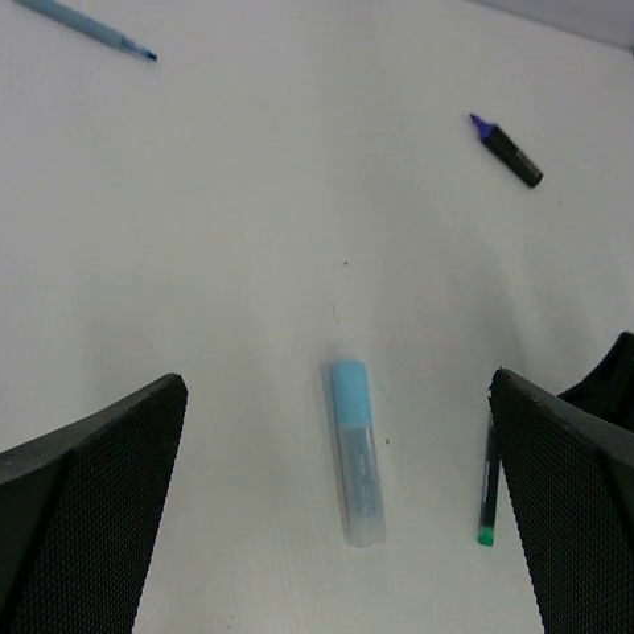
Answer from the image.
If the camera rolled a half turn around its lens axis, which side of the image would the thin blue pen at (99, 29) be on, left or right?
right

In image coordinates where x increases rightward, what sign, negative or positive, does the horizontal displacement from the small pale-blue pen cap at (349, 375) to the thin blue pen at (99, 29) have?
negative

